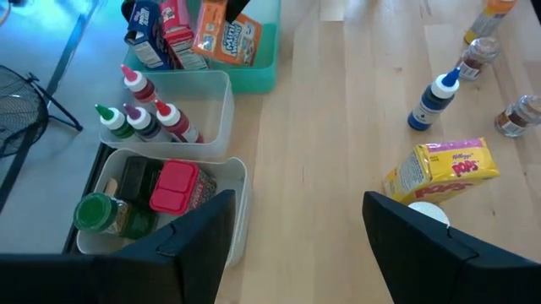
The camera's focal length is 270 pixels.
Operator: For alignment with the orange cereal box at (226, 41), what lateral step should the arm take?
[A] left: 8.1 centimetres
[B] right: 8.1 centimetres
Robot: A
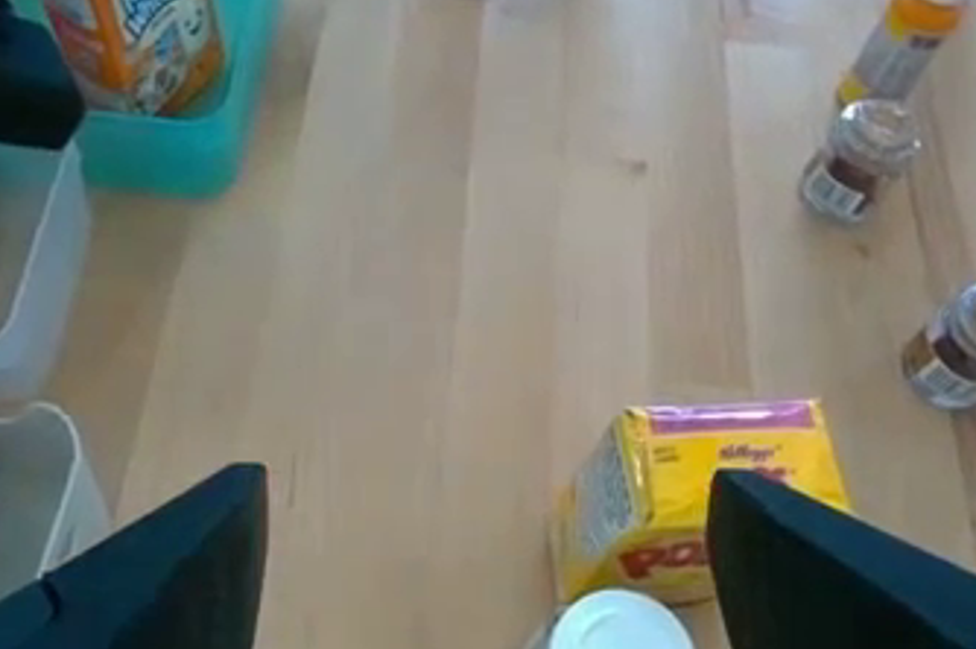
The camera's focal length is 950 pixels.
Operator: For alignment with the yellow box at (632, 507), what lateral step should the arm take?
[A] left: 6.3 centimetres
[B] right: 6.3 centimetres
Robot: B
